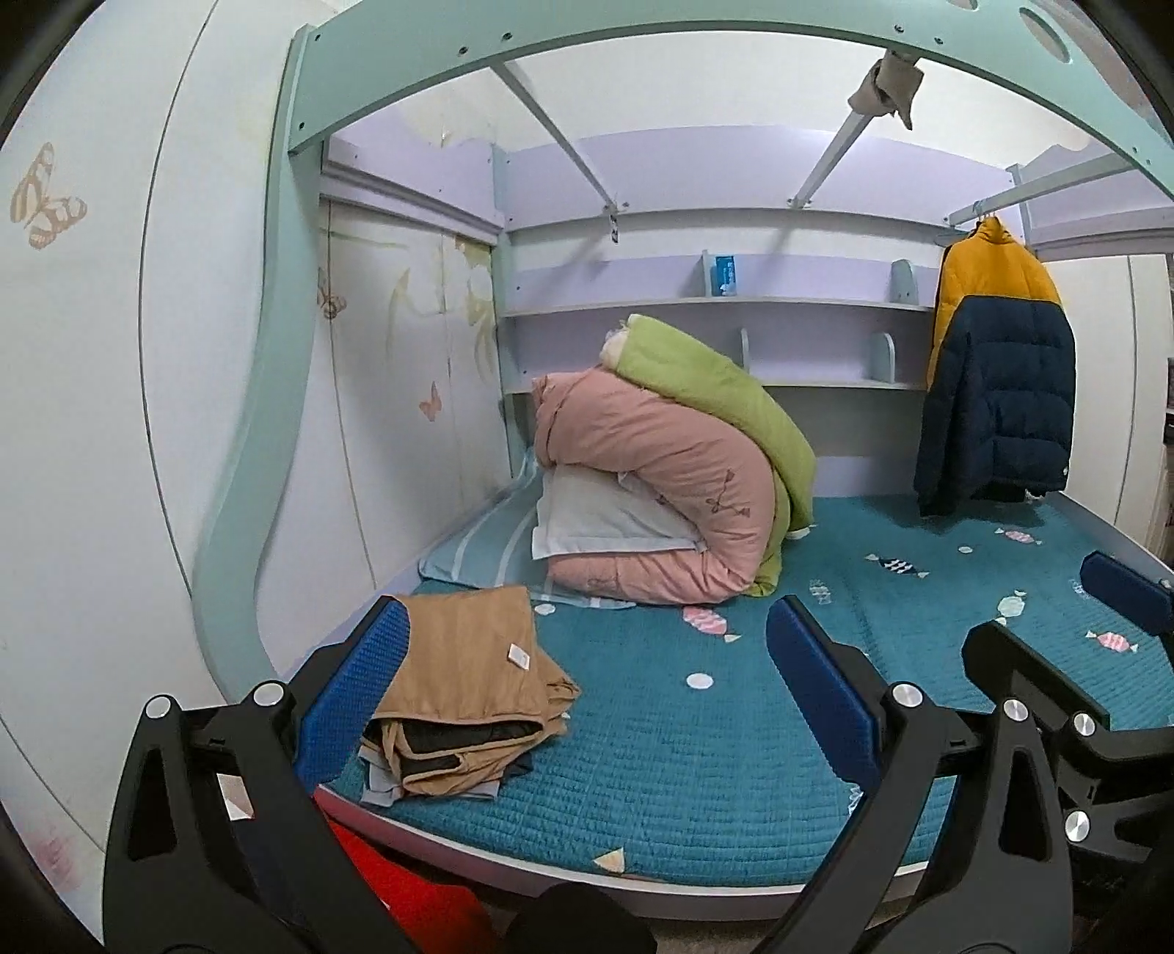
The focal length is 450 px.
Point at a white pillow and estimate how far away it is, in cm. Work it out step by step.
Pixel: (602, 522)
Opposite edges: (614, 475), (618, 553)
Apparent span = √((618 − 614)² + (553 − 475)²) = 78 px
Physical span ≈ 16.6 cm
Depth = focal length × physical span / apparent span = 450 × 16.6 / 78 = 95.8 cm
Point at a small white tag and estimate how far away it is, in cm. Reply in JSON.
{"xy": [519, 655], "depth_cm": 55.0}
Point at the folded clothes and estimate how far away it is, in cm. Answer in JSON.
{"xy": [463, 705], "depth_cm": 48.3}
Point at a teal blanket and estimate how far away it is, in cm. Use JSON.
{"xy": [698, 771], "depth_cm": 49.4}
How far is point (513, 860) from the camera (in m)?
0.383
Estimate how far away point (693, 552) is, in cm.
87.5
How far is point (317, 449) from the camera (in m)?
0.703
